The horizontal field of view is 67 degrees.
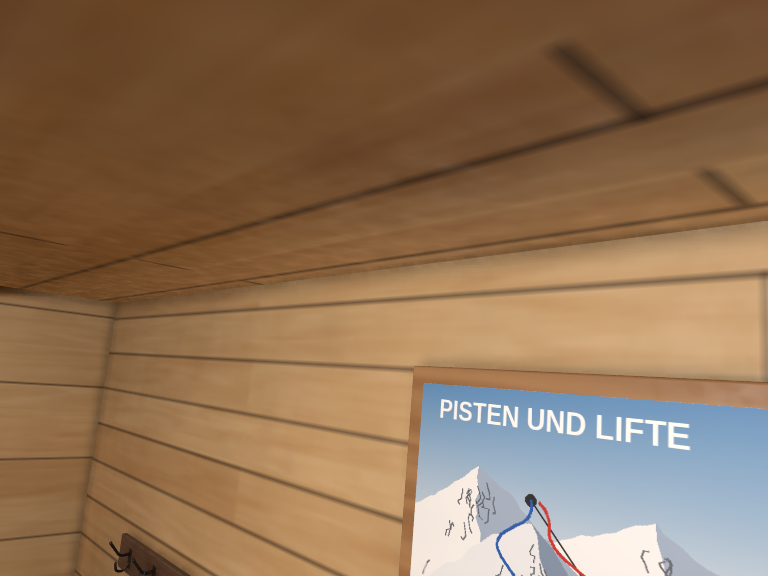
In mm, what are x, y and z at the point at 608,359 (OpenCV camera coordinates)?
(315, 100, 820)

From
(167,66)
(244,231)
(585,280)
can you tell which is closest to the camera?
(167,66)

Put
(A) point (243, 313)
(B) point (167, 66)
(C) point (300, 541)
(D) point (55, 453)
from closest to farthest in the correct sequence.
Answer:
(B) point (167, 66), (C) point (300, 541), (A) point (243, 313), (D) point (55, 453)

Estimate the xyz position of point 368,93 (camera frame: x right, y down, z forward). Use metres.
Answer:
(-0.013, -0.158, 0.476)

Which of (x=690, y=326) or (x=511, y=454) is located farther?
(x=511, y=454)

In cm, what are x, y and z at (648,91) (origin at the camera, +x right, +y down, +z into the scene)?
(19.8, -14.7, 43.7)

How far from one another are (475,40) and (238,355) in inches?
51.61

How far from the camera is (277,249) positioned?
43.13 inches

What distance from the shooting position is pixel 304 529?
124.4 centimetres

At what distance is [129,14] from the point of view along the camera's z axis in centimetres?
39.5

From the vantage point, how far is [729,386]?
68.6 centimetres

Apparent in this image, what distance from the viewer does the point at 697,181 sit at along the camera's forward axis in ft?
1.98

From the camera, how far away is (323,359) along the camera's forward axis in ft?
4.25

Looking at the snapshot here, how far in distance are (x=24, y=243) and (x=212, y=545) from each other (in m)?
0.86

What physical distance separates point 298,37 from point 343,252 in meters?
0.68

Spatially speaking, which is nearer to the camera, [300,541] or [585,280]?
[585,280]

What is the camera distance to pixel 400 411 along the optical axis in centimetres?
109.7

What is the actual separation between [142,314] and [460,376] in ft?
5.01

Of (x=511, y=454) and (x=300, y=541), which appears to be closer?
(x=511, y=454)

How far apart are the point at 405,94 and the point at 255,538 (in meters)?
1.21

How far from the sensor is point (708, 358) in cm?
72.7

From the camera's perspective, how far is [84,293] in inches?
82.68

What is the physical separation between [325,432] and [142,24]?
977mm
